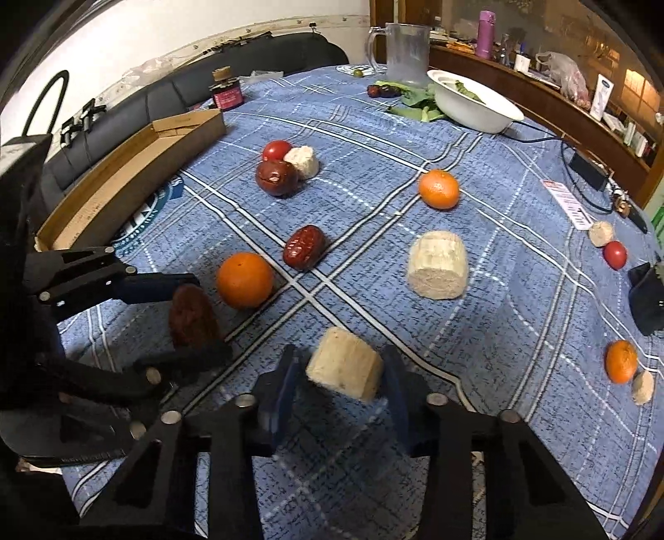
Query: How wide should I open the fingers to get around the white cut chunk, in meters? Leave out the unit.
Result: 0.031
